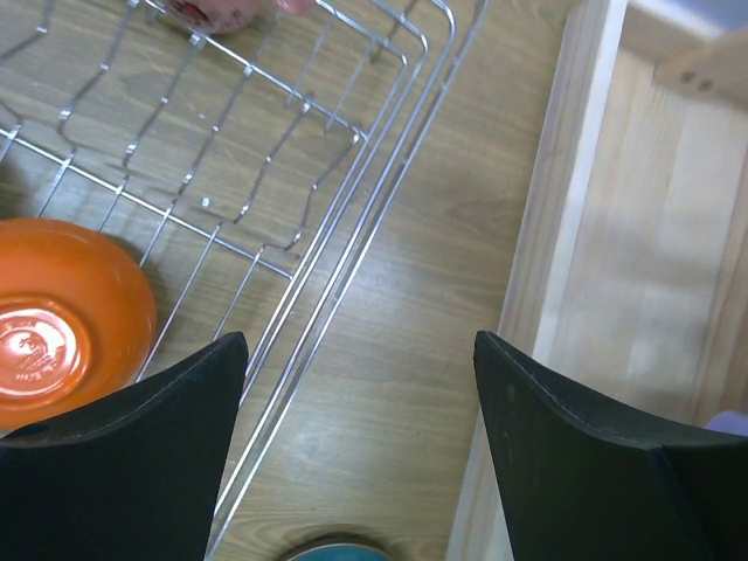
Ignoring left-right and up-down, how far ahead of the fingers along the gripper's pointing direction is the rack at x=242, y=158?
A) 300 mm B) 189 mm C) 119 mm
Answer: B
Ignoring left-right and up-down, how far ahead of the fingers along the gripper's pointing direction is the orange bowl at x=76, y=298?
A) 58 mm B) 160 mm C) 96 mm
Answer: A
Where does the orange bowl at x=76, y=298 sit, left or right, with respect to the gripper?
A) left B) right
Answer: A
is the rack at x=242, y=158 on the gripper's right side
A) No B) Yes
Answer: A
